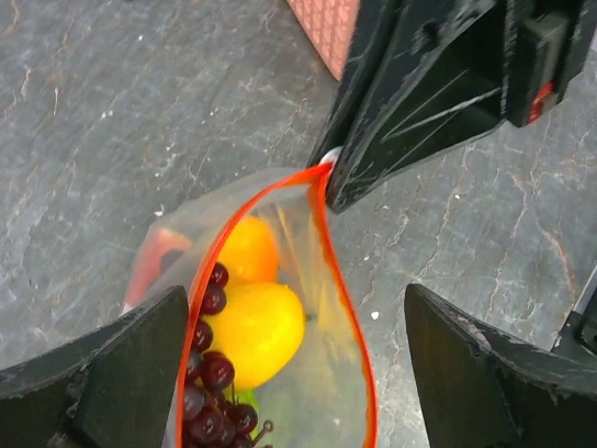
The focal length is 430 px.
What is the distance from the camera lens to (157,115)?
0.451 metres

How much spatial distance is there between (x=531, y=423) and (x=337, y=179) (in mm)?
120

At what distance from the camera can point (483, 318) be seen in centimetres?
39.7

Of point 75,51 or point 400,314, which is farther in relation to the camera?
point 75,51

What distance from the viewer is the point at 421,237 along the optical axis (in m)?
0.424

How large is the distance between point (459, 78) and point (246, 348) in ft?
0.604

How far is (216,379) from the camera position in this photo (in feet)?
0.715

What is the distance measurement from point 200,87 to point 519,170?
360 millimetres

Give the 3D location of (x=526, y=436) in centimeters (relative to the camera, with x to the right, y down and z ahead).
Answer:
(3.7, 3.4, 6.7)

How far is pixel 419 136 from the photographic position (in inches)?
7.03

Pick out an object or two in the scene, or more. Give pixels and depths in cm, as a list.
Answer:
- yellow fruit (256,332): 25.9 cm

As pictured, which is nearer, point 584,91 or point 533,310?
point 533,310

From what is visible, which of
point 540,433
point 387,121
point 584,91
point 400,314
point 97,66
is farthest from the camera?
point 584,91

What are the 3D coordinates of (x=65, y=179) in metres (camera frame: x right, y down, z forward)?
(-0.226, -0.043, 0.414)

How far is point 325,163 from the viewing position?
177 millimetres

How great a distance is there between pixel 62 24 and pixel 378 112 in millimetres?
483

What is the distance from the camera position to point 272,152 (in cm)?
44.6

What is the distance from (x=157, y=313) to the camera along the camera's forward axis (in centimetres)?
11.6
